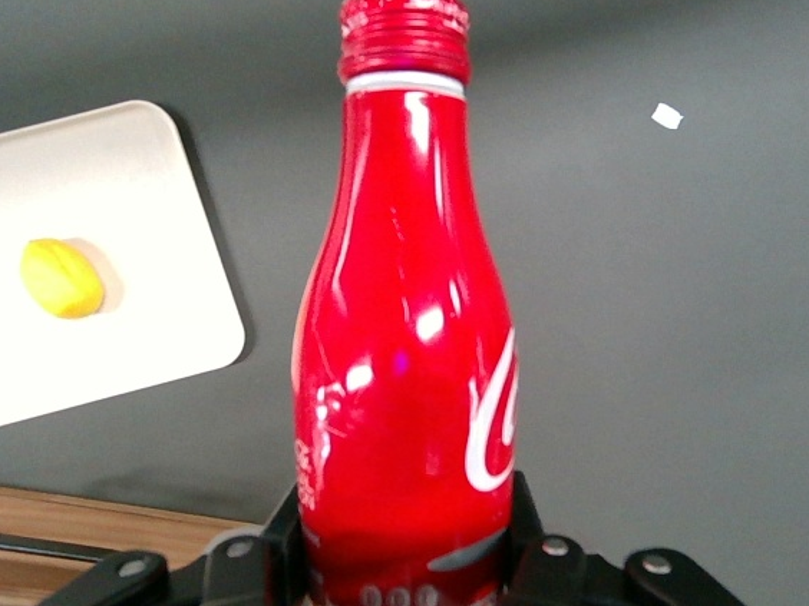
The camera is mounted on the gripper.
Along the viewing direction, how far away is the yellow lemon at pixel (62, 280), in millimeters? 502
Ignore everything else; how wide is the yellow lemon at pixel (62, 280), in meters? 0.057
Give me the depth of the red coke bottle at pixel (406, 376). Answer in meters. 0.103
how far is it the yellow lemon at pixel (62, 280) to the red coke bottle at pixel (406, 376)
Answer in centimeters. 52.6
